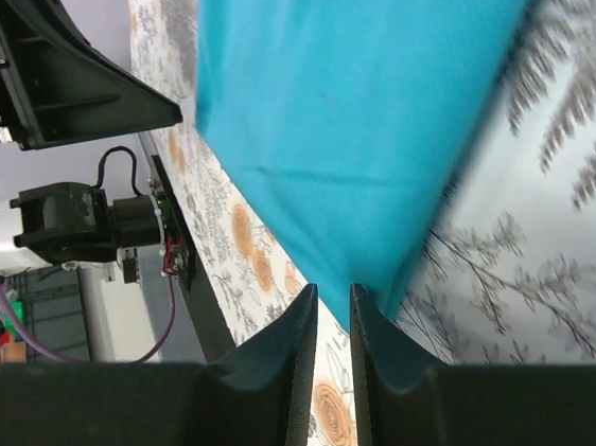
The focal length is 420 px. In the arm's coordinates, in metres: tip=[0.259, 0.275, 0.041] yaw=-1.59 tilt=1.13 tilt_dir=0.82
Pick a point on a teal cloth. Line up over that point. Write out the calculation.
Teal cloth: pixel (344, 89)
Spot straight below the gripper: (369, 283)
Offset right in the picture ~ -0.018 m
Offset up in the picture ~ 0.071 m
Picture right, in the arm's axes = (cos(yaw), sin(yaw)) = (cos(-1.59), sin(-1.59)) = (-0.019, -1.000)
Picture up, in the arm's axes = (-sin(yaw), cos(yaw)) = (1.000, -0.019)
Move = offset right * picture right + offset up * picture up = -0.018 * (-0.019, -1.000) + 0.071 * (1.000, -0.019) = (0.071, 0.017) m
New position = tip + move = (0.259, 0.275) + (0.071, 0.017) = (0.330, 0.292) m
Length of the move = sqrt(0.071**2 + 0.017**2) = 0.073 m
Lined up to begin with (within 0.02 m)? 0.073 >= 0.02, so no
